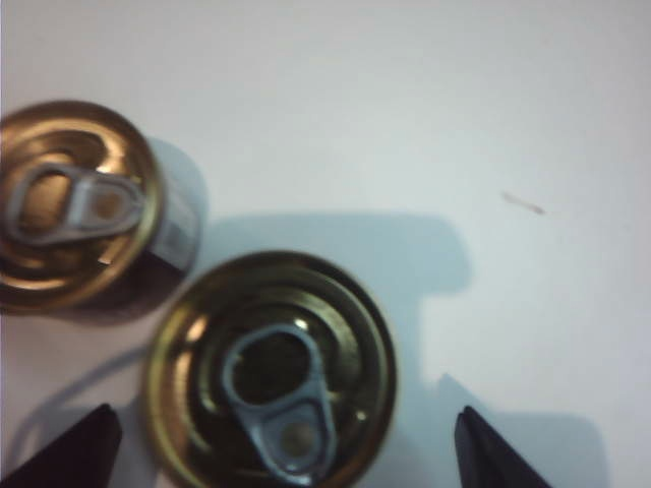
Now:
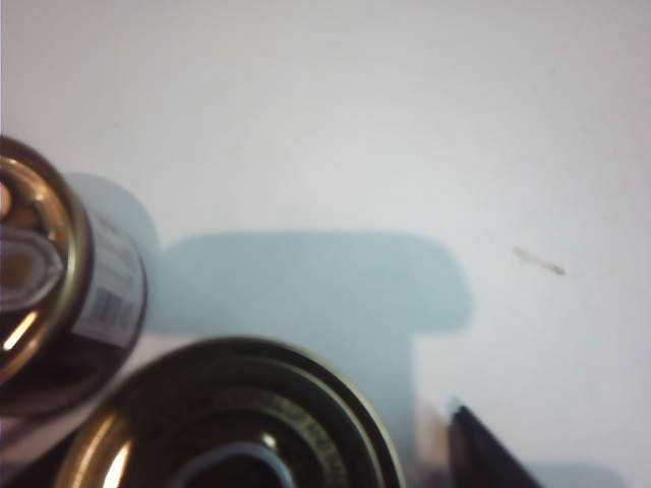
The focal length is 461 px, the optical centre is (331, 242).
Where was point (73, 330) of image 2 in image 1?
[151, 250]
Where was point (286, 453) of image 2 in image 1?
[313, 332]
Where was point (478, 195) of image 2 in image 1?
[473, 149]
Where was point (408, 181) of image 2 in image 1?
[413, 138]
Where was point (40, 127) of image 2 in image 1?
[105, 97]
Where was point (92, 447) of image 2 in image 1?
[173, 328]
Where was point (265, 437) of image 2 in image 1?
[298, 321]
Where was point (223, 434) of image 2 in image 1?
[267, 319]
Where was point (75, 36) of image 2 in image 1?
[129, 18]
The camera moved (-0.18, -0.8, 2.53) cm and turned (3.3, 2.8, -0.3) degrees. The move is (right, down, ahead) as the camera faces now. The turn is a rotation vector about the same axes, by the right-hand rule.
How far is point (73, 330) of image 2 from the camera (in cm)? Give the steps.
Match in image 1: (151, 250)
Lens distortion: small
Without the rotation = (151, 250) rotated by (-3.3, -2.8, 0.3) degrees = (124, 276)
Shift in y = 276 − 330 = -54 px
Pixels from centre = 276 − 242 = 34 px
Depth = (focal length × move down − pixels from centre × move ahead) ÷ shift = (461 × (-0.8) − 34 × 2.53) ÷ (-54) = (-368.8 − 86.02) ÷ (-54) = -454.82 ÷ (-54) = 8.4 cm
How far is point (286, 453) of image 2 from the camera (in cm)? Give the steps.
Match in image 1: (313, 332)
Lens distortion: small
Without the rotation = (313, 332) rotated by (-3.3, -2.8, 0.3) degrees = (289, 360)
Shift in y = 360 − 453 = -93 px
Pixels from centre = 360 − 242 = 118 px
Depth = (focal length × move down − pixels from centre × move ahead) ÷ shift = (461 × (-0.8) − 118 × 2.53) ÷ (-93) = (-368.8 − 298.54) ÷ (-93) = -667.34 ÷ (-93) = 7.2 cm
